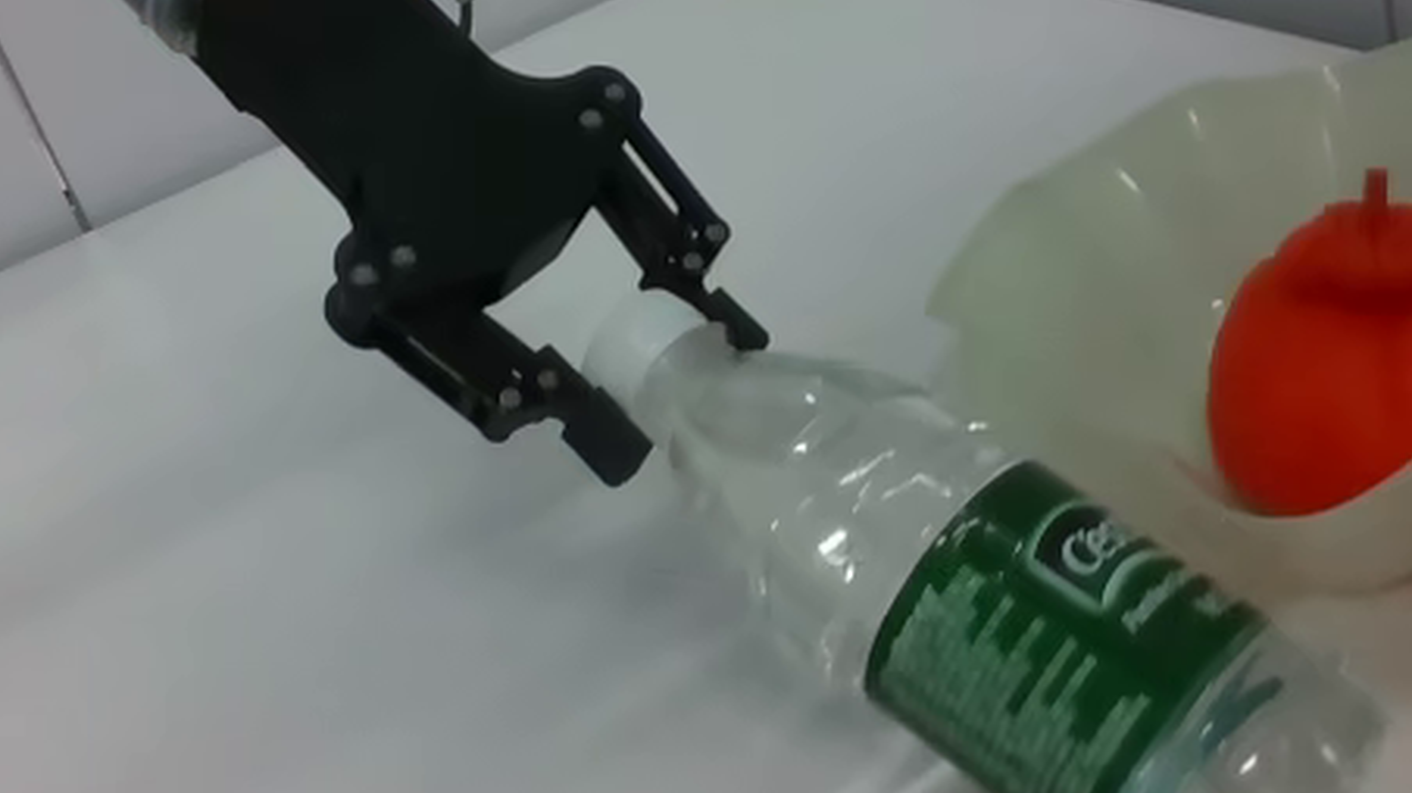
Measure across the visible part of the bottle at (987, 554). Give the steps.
True size ≈ 5.7 cm
Endpoints: (877, 704), (1048, 473)
Size in pixels = √((1048 − 877)² + (704 − 473)²) = 287 px
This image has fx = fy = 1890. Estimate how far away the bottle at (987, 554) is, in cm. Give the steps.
Depth = focal length × true size ÷ size in pixels = 1890 × 5.7 ÷ 287 = 37.5 cm
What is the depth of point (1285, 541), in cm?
40.0
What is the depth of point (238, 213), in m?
0.866
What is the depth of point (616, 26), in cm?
94.8
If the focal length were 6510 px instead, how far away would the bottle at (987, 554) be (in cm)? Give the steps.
Depth = focal length × true size ÷ size in pixels = 6510 × 5.7 ÷ 287 = 129.3 cm
